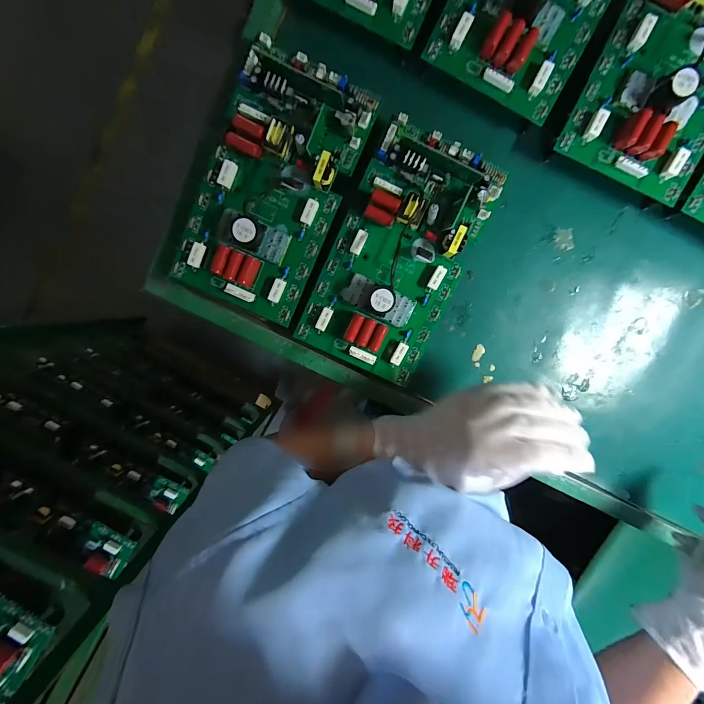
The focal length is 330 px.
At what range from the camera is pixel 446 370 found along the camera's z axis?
1.214 feet

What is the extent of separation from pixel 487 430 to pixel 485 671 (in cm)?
14.0

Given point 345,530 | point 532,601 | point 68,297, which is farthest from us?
point 68,297

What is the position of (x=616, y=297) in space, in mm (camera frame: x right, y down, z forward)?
(279, -58, 353)

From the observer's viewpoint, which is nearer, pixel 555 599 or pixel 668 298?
pixel 555 599

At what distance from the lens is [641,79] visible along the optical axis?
291mm

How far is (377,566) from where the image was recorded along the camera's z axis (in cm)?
19.4

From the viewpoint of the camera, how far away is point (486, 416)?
259 mm

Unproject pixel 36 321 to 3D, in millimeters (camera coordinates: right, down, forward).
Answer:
(-1129, -111, 1196)

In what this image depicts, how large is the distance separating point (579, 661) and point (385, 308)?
307 mm

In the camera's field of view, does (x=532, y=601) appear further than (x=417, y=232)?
No

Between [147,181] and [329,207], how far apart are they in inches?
61.04

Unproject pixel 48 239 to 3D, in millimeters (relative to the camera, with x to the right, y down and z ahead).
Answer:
(-1119, -416, 1232)

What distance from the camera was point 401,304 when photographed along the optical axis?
12.83 inches

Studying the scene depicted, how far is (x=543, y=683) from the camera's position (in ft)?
0.654

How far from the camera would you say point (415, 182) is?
0.313 m

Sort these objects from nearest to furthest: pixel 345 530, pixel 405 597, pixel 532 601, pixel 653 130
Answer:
1. pixel 405 597
2. pixel 345 530
3. pixel 532 601
4. pixel 653 130

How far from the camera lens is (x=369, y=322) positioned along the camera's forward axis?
0.318m

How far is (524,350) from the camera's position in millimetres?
366

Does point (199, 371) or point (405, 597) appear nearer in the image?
point (405, 597)

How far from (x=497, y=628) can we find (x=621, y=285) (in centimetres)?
34.2

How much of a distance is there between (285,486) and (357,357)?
0.454ft

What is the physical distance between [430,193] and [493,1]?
0.522 ft
